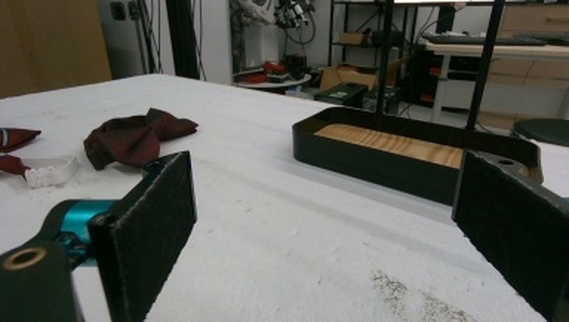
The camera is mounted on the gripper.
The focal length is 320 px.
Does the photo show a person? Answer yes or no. No.
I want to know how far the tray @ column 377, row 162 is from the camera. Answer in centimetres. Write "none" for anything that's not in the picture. 25.8
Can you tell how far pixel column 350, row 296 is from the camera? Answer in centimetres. 16.6
